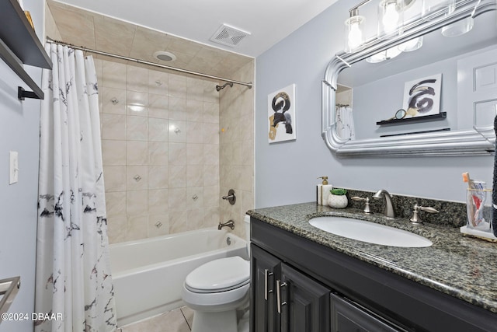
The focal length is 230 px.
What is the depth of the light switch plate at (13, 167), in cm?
88.6
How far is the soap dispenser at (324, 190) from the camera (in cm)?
136.7
